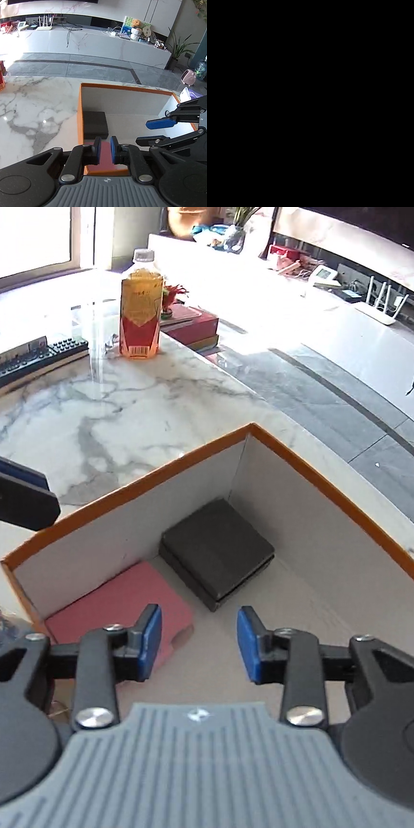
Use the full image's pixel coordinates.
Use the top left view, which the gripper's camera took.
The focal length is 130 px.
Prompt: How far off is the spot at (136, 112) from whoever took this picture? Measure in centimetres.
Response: 43.4 centimetres

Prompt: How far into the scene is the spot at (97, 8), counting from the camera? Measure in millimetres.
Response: 1396 millimetres

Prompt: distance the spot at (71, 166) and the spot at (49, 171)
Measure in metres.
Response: 0.013 metres

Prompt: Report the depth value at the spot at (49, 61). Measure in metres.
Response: 1.372 metres

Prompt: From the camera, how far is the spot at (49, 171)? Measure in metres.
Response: 0.065 metres

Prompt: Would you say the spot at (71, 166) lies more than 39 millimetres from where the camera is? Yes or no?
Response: yes

